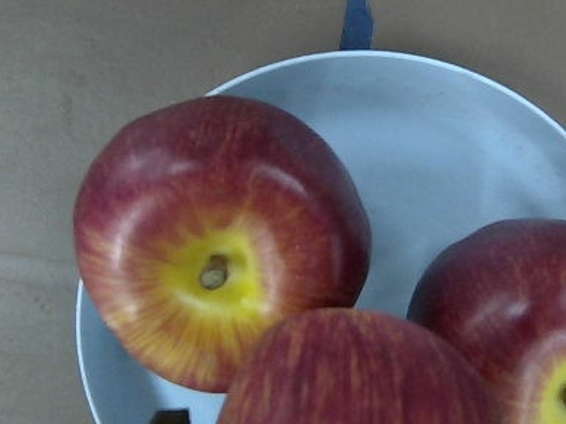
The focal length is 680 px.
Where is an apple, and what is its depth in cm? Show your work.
Position in the image: (221, 224)
Edges: (98, 309), (332, 152)
Size in the image = sqrt((332 - 98)^2 + (309 - 152)^2) = 282 px
Real size ≈ 6.9 cm
Distance from the camera = focal length * real size / size in the image = 680 * 6.9 / 282 = 16.6 cm
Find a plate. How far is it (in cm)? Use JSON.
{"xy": [446, 154], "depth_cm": 21.9}
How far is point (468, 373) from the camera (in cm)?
13.5
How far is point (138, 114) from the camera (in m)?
0.225
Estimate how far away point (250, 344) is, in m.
0.164
